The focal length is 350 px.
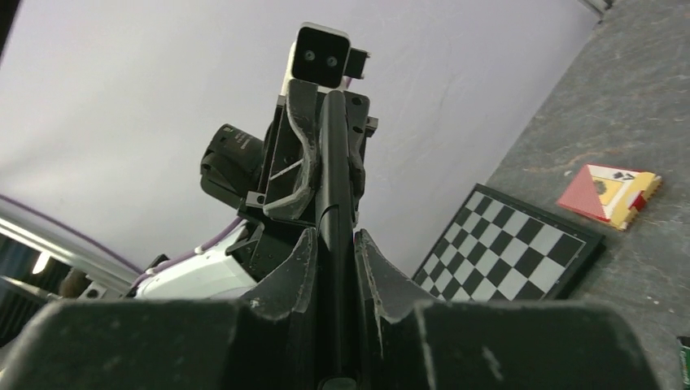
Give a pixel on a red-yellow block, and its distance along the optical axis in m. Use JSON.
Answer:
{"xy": [610, 193], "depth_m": 0.387}

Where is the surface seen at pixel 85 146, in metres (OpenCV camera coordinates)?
(-0.536, -0.103, 0.724)

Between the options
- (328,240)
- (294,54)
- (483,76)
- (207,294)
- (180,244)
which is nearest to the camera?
(328,240)

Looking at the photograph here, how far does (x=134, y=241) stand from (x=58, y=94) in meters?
0.333

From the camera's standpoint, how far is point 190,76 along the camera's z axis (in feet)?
2.281

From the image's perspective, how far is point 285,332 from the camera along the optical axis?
5.5 cm

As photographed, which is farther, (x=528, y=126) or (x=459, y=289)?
(x=528, y=126)

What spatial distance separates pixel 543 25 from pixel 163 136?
797 millimetres

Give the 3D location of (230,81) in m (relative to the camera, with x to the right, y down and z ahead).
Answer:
(-0.225, -0.229, 0.700)

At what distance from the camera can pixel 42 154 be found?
726mm

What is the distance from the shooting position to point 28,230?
2.464ft

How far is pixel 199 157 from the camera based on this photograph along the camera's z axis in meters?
0.736

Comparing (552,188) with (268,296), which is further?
(552,188)

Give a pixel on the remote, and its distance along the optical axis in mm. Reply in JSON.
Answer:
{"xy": [334, 179], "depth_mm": 152}

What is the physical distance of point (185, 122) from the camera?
0.718 meters

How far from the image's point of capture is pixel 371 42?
2.270 feet

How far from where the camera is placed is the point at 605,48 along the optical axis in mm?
571

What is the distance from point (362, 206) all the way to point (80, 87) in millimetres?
621

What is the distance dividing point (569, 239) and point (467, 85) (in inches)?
16.40
